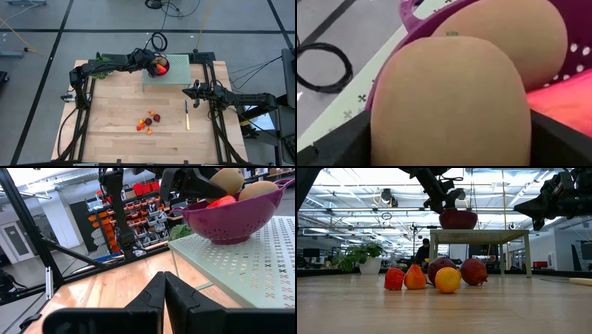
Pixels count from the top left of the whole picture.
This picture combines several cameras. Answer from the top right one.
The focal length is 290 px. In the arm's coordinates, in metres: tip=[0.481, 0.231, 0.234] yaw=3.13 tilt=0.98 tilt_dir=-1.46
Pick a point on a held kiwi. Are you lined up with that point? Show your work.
Held kiwi: pixel (451, 136)
Spot straight below the gripper: (444, 117)
Offset right in the picture ≈ 0.004 m
Offset up in the picture ≈ -0.019 m
Picture right, in the arm's axes = (cos(yaw), sin(yaw)) = (cos(3.13), sin(3.13)) = (-1.000, 0.012)
Picture up, in the arm's axes = (-sin(yaw), cos(yaw)) = (-0.012, -1.000)
Move = offset right × picture right + offset up × picture up = 0.004 × (-1.000, 0.012) + (-0.019) × (-0.012, -1.000) = (-0.004, 0.019) m
Goal = tip + move = (0.481, 0.231) + (-0.004, 0.019) = (0.477, 0.250) m
Distance to move = √((-0.004)² + 0.019²) = 0.019 m
Lined up (within 0.02 m)? 0.019 < 0.02, so yes
